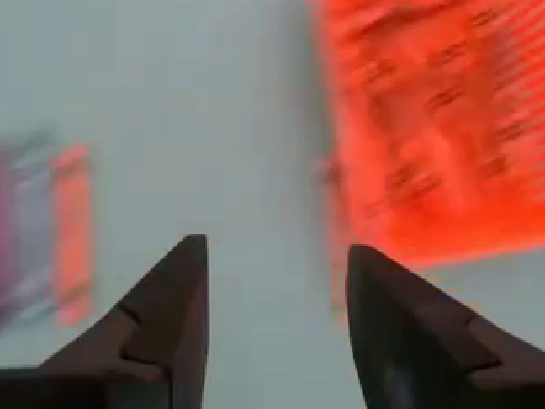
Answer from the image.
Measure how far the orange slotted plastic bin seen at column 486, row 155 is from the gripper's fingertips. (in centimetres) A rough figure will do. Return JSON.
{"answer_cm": 21}
